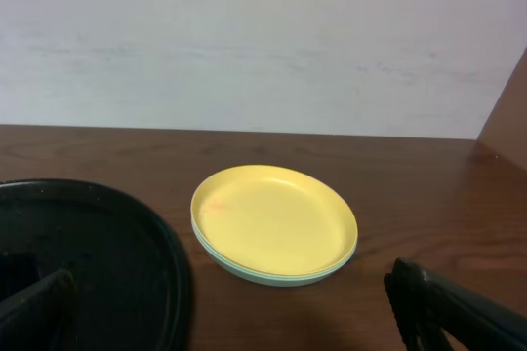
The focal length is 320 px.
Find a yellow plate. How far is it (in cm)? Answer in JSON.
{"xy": [275, 220], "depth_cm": 37.5}
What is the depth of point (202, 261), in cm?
32.3
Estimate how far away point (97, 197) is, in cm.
38.3
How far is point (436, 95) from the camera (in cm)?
60.2
